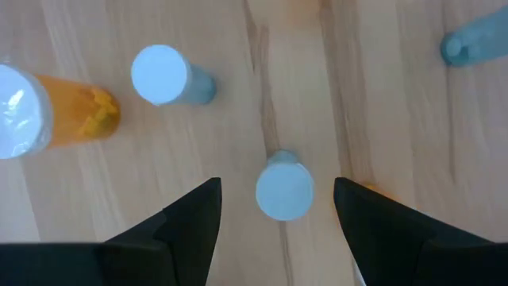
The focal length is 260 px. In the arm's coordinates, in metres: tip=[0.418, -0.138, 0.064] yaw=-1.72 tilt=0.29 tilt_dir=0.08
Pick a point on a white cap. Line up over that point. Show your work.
White cap: pixel (25, 106)
Going straight down, the gripper lands at: (279, 187)
Error right in the picture ~ -0.117 m
Error up in the picture ~ 0.037 m
Picture right, in the arm's axes = (cos(yaw), sin(yaw)) = (cos(-1.72), sin(-1.72)) = (-0.149, -0.989)
Picture up, in the arm's axes = (-sin(yaw), cos(yaw)) = (0.989, -0.149)
Move = error right * picture right + error up * picture up = -0.117 * (-0.149, -0.989) + 0.037 * (0.989, -0.149) = (0.054, 0.110) m
Target = tip + move = (0.418, -0.138) + (0.054, 0.110) = (0.472, -0.028) m
Length of the move = sqrt(0.054**2 + 0.110**2) = 0.123 m
Already lined up (within 0.02 m)? 0.123 >= 0.02, so no
